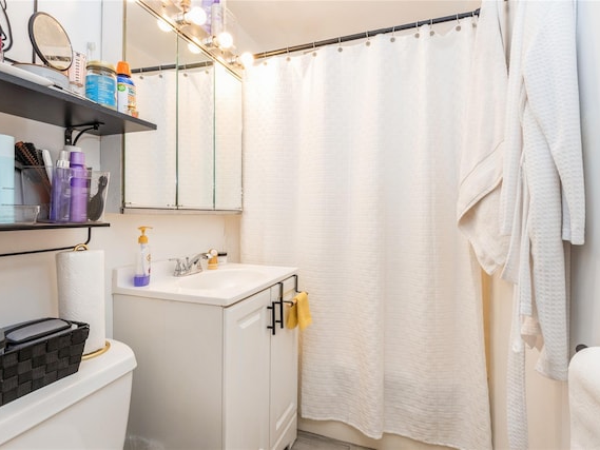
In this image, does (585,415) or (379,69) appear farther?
(379,69)

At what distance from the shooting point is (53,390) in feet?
2.41

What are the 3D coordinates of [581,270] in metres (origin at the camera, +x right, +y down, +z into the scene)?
(0.72, 0.12, 0.79)

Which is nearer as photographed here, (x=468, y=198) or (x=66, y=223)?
(x=66, y=223)

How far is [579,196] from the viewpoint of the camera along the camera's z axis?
0.72m

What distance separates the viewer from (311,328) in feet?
5.78

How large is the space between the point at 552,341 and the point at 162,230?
148 centimetres

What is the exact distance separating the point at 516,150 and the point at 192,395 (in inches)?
51.8

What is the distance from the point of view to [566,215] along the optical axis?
0.76m

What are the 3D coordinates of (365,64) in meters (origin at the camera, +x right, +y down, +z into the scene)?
(0.34, -0.84, 1.65)

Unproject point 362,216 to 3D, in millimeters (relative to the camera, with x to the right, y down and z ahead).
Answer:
(319, -43, 1612)

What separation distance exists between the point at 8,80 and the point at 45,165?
0.88 ft

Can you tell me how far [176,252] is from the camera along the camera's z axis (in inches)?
62.0

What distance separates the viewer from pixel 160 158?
1.39m

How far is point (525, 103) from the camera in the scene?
0.86 meters

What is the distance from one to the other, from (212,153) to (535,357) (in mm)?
1634

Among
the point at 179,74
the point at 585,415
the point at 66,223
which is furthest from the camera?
the point at 179,74

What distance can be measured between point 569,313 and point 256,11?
85.5 inches

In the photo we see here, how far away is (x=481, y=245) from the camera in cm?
127

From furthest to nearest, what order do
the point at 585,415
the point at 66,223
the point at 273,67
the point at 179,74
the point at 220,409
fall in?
1. the point at 273,67
2. the point at 179,74
3. the point at 220,409
4. the point at 66,223
5. the point at 585,415

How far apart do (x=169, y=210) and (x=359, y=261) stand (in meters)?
0.94

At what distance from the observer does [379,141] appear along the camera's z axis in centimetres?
159

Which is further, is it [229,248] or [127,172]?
[229,248]
